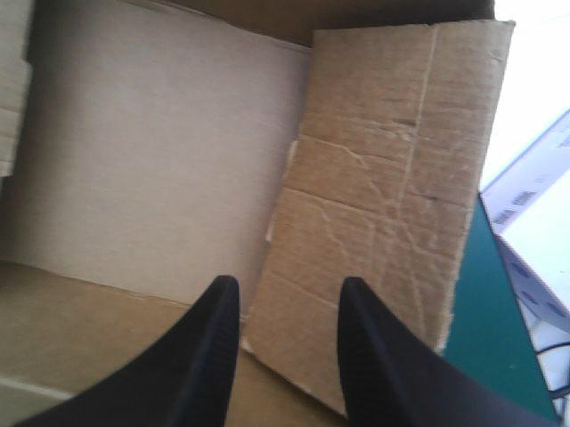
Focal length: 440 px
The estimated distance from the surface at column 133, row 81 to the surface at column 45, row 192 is 3.4 inches.
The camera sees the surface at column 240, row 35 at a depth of 10.7 inches.
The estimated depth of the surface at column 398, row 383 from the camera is 2.8 inches.
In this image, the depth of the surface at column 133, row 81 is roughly 10.6 inches.
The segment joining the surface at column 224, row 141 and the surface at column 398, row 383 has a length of 8.6 inches.
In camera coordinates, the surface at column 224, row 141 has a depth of 10.7 inches.
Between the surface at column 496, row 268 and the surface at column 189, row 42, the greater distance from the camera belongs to the surface at column 496, row 268.
